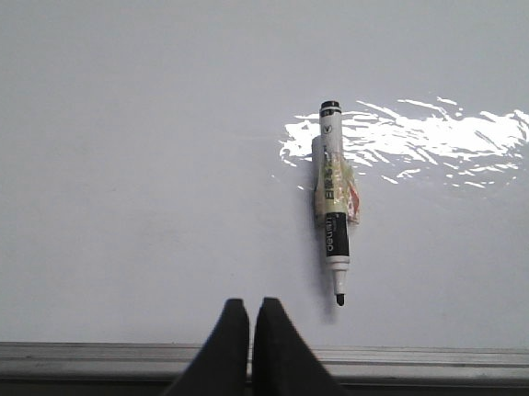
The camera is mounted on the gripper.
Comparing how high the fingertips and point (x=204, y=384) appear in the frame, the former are higher.
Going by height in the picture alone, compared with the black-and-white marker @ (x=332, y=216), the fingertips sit lower.
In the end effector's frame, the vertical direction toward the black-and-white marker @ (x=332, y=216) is down.
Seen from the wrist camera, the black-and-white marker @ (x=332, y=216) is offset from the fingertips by 2.1 inches to the right.
